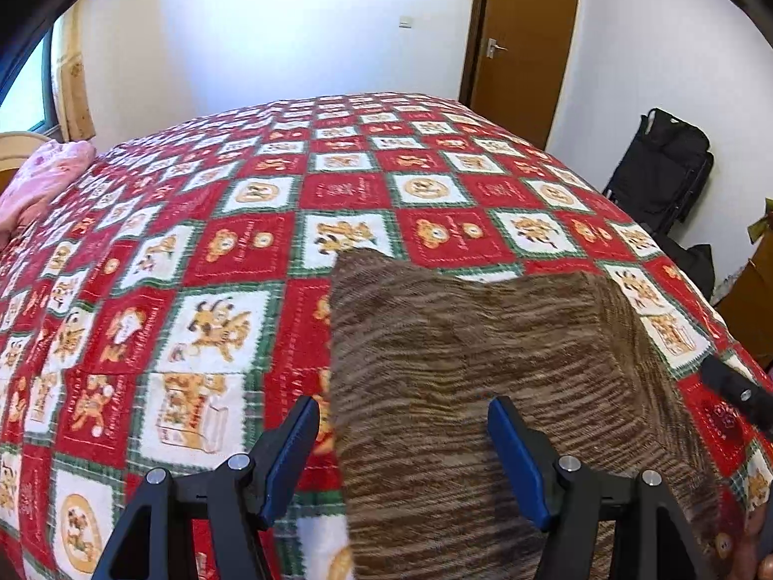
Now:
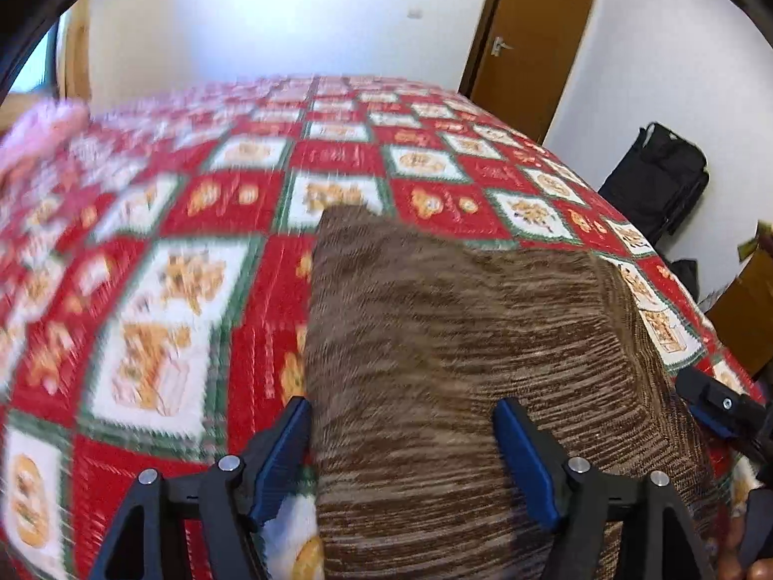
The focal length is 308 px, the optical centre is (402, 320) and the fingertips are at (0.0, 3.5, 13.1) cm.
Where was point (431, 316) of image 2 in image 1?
[439, 354]
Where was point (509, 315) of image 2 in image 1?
[511, 344]
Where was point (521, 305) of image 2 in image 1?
[521, 335]
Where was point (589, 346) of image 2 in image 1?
[587, 365]
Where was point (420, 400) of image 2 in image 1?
[430, 430]
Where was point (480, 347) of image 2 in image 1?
[484, 376]
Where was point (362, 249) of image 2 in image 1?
[373, 294]
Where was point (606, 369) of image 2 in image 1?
[604, 386]
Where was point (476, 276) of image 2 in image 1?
[478, 311]
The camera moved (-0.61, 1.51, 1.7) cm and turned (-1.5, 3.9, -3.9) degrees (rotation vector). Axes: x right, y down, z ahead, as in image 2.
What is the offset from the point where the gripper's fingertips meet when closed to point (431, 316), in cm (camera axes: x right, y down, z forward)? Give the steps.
Same point in image 1: (439, 354)
Lens distortion: small
Without the rotation = (439, 354) rotated by (1.5, -3.9, 3.9) degrees = (416, 347)
Disparity in y = 347 - 316 = 31 px
Pixels from centre = 347 - 320 = 27 px
Depth = (focal length · move down - pixels from centre · move ahead) / disparity = (308 · 1.51 - 27 · 1.7) / 31 = (465.08 - 45.9) / 31 = 419.18 / 31 = 13.5 cm
Right of the camera = (x - centre x) · depth / focal length = (431 - 402) · 13.5 / 308 = 1.3 cm
Down from the camera = (y - centre y) · depth / focal length = (316 - 320) · 13.5 / 308 = -0.2 cm
From the fingertips = (right, down, depth) - fingertips = (1.3, -0.2, 13.5) - (0.0, 3.5, 13.1) = (1.3, -3.7, 0.4) cm
Between the fingers? no
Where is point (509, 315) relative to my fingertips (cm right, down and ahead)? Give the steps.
Same point in image 1: (511, 344)
Lens distortion: small
Without the rotation = (511, 344) rotated by (1.5, -3.9, 3.9) degrees = (486, 342)
Disparity in y = 342 - 315 = 27 px
Pixels from centre = 342 - 320 = 22 px
Depth = (focal length · move down - pixels from centre · move ahead) / disparity = (308 · 1.51 - 22 · 1.7) / 27 = (465.08 - 37.4) / 27 = 427.68 / 27 = 15.8 cm
Right of the camera ≈ 5.8 cm
Down from the camera ≈ -0.3 cm
From the fingertips = (right, down, depth) - fingertips = (5.8, -0.3, 15.8) - (0.0, 3.5, 13.1) = (5.8, -3.8, 2.7) cm
Between the fingers? no
